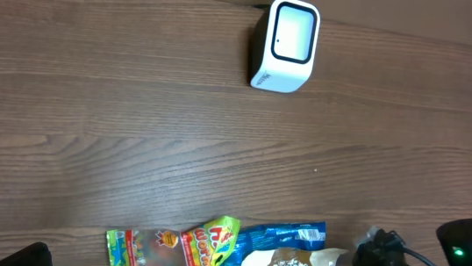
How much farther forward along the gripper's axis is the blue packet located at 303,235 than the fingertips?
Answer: 0.264 meters
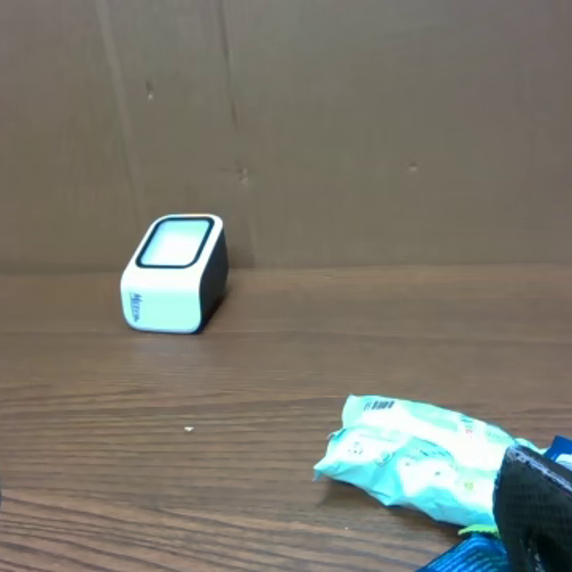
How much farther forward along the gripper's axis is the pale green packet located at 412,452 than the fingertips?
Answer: 0.167 meters
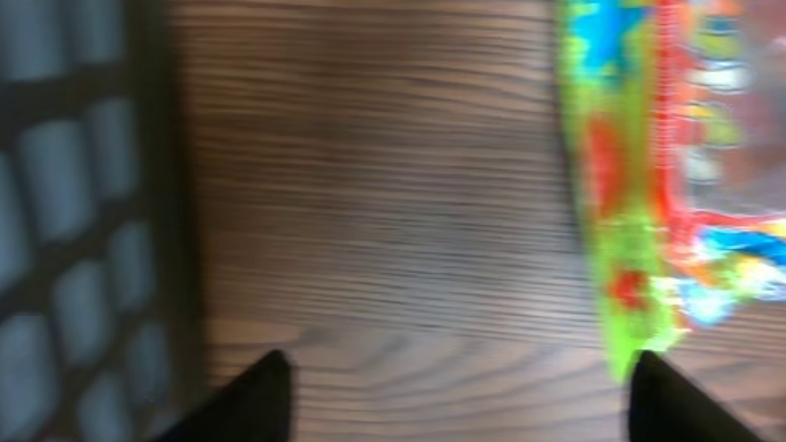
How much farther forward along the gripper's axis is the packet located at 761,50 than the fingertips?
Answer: 0.078 meters
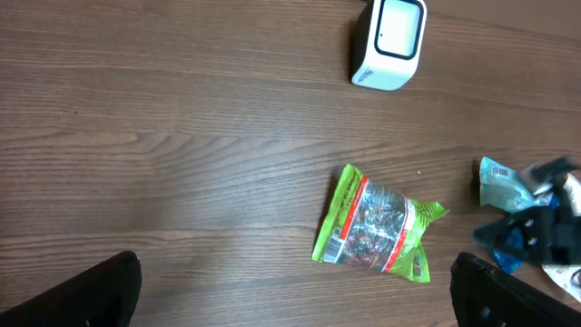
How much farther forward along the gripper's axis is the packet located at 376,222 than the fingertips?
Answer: 0.255 meters
